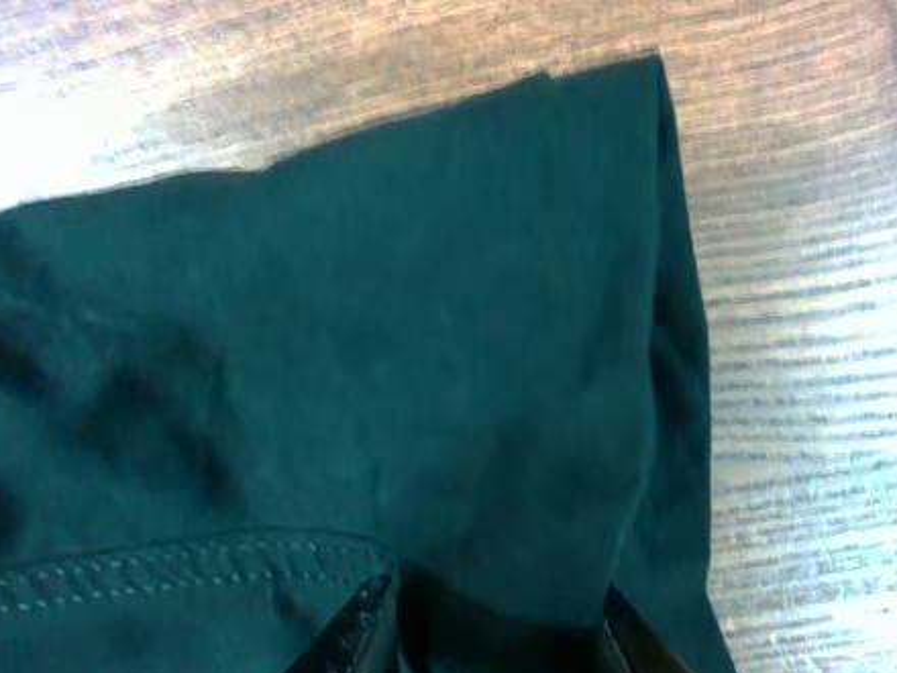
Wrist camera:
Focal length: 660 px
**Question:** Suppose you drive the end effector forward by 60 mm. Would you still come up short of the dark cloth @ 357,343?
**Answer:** No

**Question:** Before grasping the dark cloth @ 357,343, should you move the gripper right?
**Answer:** No

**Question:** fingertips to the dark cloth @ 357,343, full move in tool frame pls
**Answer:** 25 mm left, 26 mm up, 37 mm forward

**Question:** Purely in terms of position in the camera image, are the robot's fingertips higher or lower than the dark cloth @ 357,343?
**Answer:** Lower

